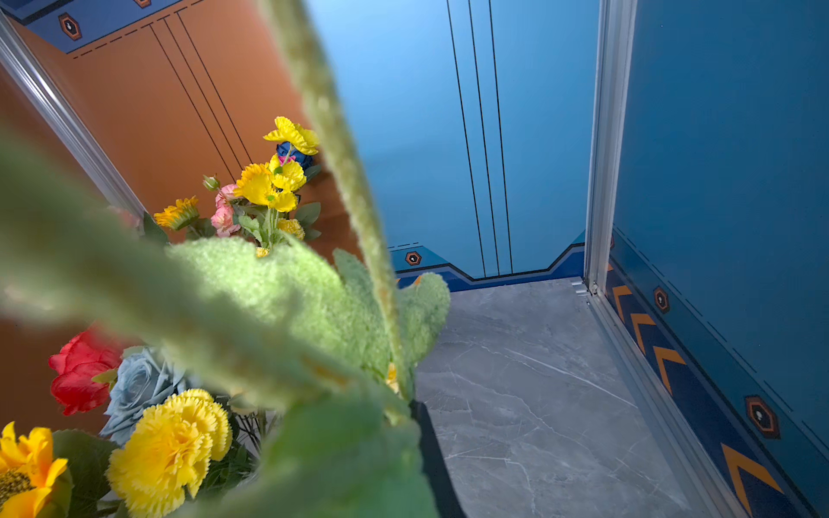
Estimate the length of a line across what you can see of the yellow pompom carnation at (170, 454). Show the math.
Actual size ≈ 6.4 cm
Edges: (136, 429), (203, 480)
Size in the image = √((203 − 136)² + (480 − 429)²) = 84 px
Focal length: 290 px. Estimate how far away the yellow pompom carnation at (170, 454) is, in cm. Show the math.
Distance = focal length × actual size / size in the image = 290 × 6.4 / 84 = 22.1 cm
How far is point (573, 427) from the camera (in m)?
0.482
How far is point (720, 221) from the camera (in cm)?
34.9
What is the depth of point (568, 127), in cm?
61.0
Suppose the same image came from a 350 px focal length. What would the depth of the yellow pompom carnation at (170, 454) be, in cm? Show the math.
Distance = focal length × actual size / size in the image = 350 × 6.4 / 84 = 26.7 cm
